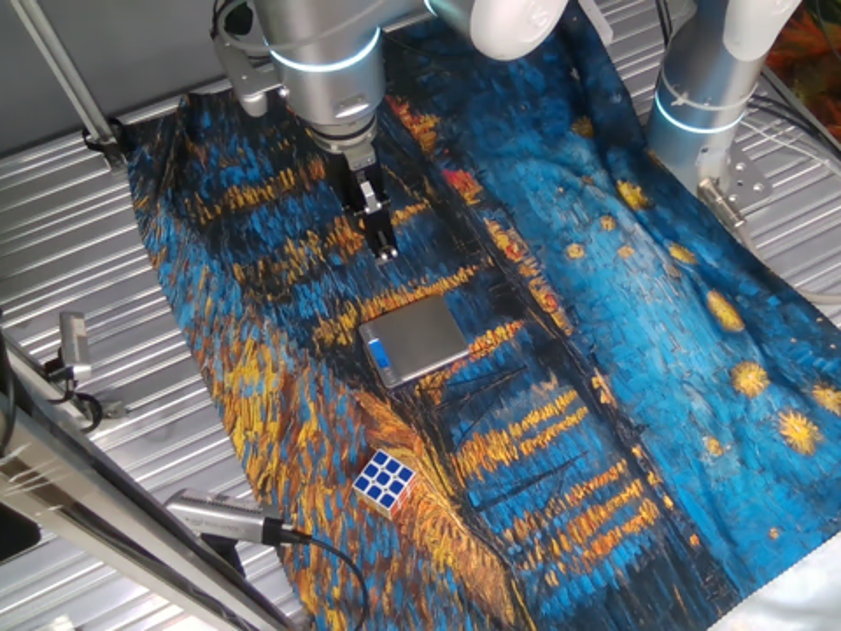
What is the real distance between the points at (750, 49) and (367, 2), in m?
0.514
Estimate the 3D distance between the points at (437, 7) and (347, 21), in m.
0.074
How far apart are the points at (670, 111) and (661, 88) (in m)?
0.033
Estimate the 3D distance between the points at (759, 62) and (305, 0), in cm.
60.9
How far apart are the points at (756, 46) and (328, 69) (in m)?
0.538
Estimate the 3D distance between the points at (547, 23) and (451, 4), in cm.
8.1
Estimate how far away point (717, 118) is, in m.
1.064
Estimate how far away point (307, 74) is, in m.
0.707
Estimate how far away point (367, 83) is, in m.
0.728
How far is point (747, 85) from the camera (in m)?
1.026
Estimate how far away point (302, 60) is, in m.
0.680
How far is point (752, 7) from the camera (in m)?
0.888
